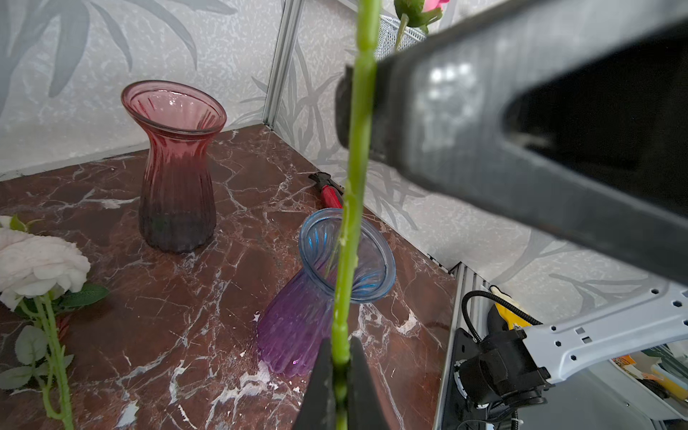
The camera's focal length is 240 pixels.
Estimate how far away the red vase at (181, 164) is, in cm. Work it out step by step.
Real span ~ 22.2 cm
Edge pixels: (170, 82), (194, 249)
Span in the image = sqrt((194 - 170)**2 + (249 - 82)**2) = 169 px
Depth = focal length * real span / span in the image = 240 * 22.2 / 169 = 31.5 cm
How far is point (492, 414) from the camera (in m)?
0.407
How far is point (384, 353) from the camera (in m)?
0.419
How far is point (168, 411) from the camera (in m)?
0.268
